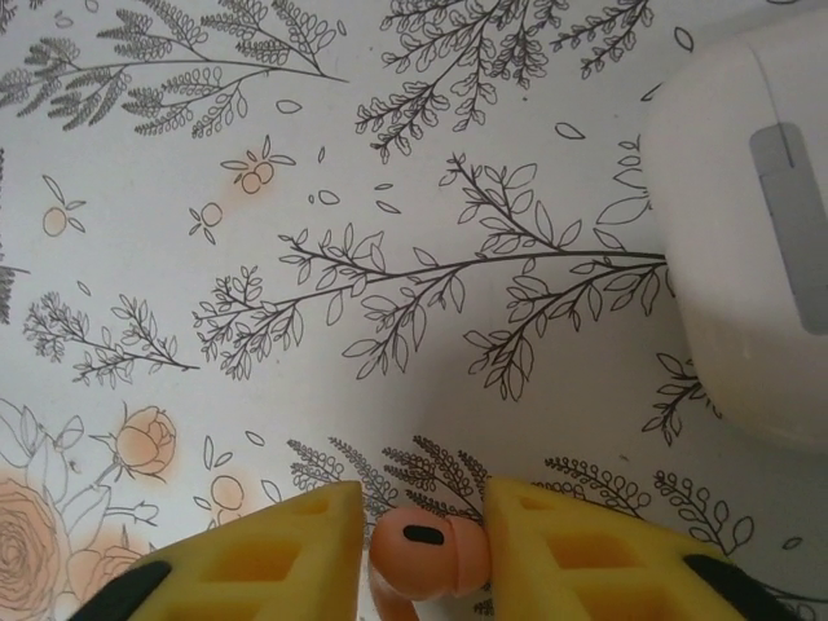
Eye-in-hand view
> With x growing to the right, is centre_x minus the charging case near (734, 141)'s x less than zero?
Yes
> In an unaltered print of this photo, which half, right or left, should you tell a friend to check for the charging case near (734, 141)?
Right
